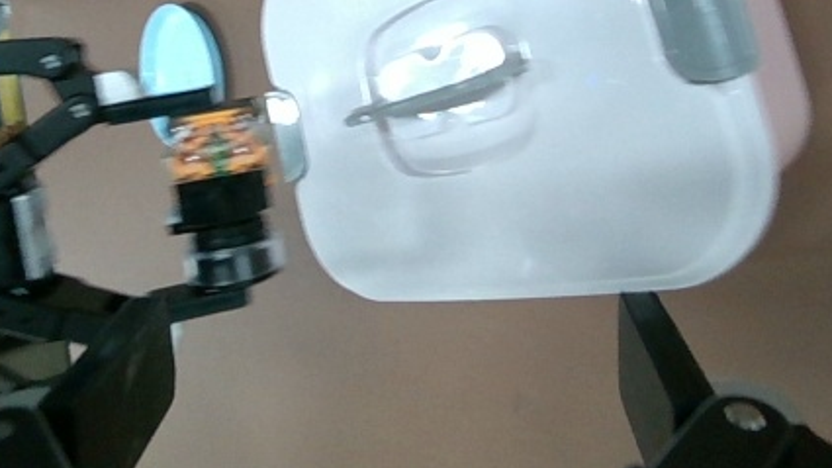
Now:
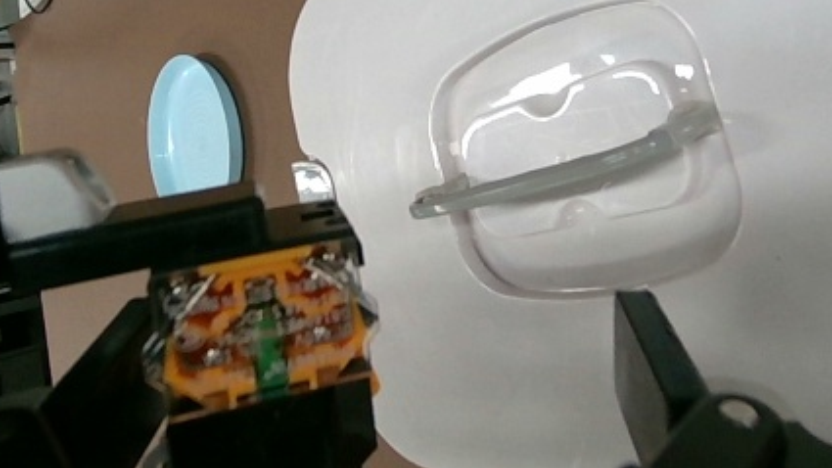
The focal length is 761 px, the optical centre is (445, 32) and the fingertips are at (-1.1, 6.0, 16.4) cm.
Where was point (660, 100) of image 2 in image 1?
[498, 51]
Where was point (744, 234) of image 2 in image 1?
[538, 132]
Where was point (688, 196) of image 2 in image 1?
[511, 111]
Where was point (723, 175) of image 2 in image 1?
[529, 97]
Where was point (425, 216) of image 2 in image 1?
[355, 124]
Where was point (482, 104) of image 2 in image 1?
[395, 52]
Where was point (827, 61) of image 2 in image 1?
[581, 30]
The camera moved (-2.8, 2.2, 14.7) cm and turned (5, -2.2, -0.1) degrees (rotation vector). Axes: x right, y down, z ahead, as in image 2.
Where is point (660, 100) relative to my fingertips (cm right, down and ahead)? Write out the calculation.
Same point in image 1: (498, 51)
Lens distortion: small
Without the rotation = (498, 51) rotated by (-5, 2.2, 0.1) degrees = (528, 118)
Shift in x = 528 - 660 = -132 px
Pixels from centre = 528 - 445 = 83 px
Depth = (focal length · move right - pixels from centre · move ahead) / shift = (761 · (-2.8) - 83 · 14.7) / (-132) = (-2130.8 - 1220.1) / (-132) = -3350.9 / (-132) = 25.4 cm
Right of the camera = (x - centre x) · depth / focal length = (660 - 445) · 25.4 / 761 = 7.2 cm
Down from the camera = (y - centre y) · depth / focal length = (100 - 32) · 25.4 / 761 = 2.3 cm
Offset = (right, down, depth) - fingertips = (7.2, 2.3, 25.4) - (-1.1, 6.0, 16.4) = (8.3, -3.7, 9.0) cm
Between the fingers? no
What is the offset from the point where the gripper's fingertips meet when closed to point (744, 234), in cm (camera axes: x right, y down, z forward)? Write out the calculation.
Same point in image 1: (538, 132)
Lens distortion: small
Without the rotation = (538, 132) rotated by (-5, 2.2, 0.1) degrees = (569, 201)
Shift in x = 569 - 744 = -175 px
Pixels from centre = 569 - 445 = 124 px
Depth = (focal length · move right - pixels from centre · move ahead) / shift = (761 · (-2.8) - 124 · 14.7) / (-175) = (-2130.8 - 1822.8) / (-175) = -3953.6 / (-175) = 22.6 cm
Right of the camera = (x - centre x) · depth / focal length = (744 - 445) · 22.6 / 761 = 8.9 cm
Down from the camera = (y - centre y) · depth / focal length = (234 - 32) · 22.6 / 761 = 6.0 cm
Offset = (right, down, depth) - fingertips = (8.9, 6.0, 22.6) - (-1.1, 6.0, 16.4) = (10.0, 0.0, 6.2) cm
Between the fingers? no
